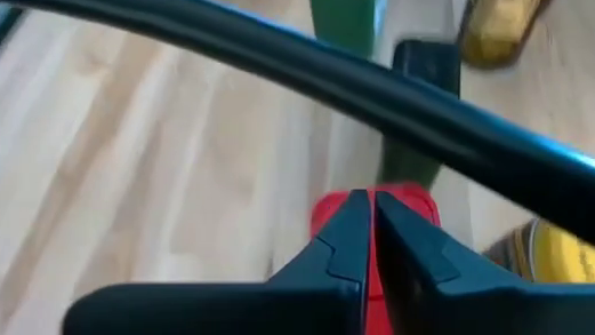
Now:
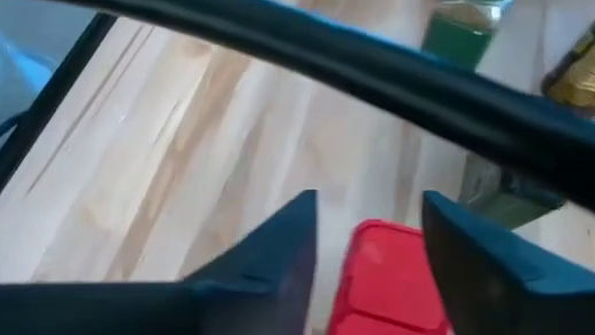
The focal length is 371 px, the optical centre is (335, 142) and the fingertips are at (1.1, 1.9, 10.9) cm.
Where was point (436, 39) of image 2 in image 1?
[323, 8]
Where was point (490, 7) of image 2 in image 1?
out of view
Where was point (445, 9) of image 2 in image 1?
out of view
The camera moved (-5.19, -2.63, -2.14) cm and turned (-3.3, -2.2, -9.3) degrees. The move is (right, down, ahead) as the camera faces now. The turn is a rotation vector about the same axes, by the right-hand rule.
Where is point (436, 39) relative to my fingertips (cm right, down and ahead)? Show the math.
Match in image 1: (323, 8)
Lens distortion: small
Without the rotation = (323, 8) rotated by (3.3, 2.2, 9.3) degrees = (361, -16)
Disparity in x = 361 - 436 = -75 px
Pixels from centre = 361 - 335 = 26 px
Depth = (focal length * move right - pixels from centre * move ahead) / disparity = (371 * (-5.19) - 26 * (-2.14)) / (-75) = (-1925.49 - (-55.64)) / (-75) = -1869.85 / (-75) = 24.9 cm
Right of the camera = (x - centre x) * depth / focal length = (436 - 335) * 24.9 / 371 = 6.8 cm
Down from the camera = (y - centre y) * depth / focal length = (39 - 142) * 24.9 / 371 = -6.9 cm
Offset = (right, down, depth) - fingertips = (6.8, -6.9, 24.9) - (1.1, 1.9, 10.9) = (5.7, -8.8, 14.0) cm
Between the fingers? no
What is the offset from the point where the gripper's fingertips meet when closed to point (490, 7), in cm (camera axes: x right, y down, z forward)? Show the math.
Match in image 1: out of view, so can't triangulate
Estimated depth ≈ 21.1 cm
Right of the camera = (x - centre x) * depth / focal length = (490 - 335) * 21.1 / 371 = 8.8 cm
Down from the camera = (y - centre y) * depth / focal length = (7 - 142) * 21.1 / 371 = -7.7 cm
Offset = (right, down, depth) - fingertips = (8.8, -7.7, 21.1) - (1.1, 1.9, 10.9) = (7.7, -9.6, 10.2) cm
Between the fingers? no
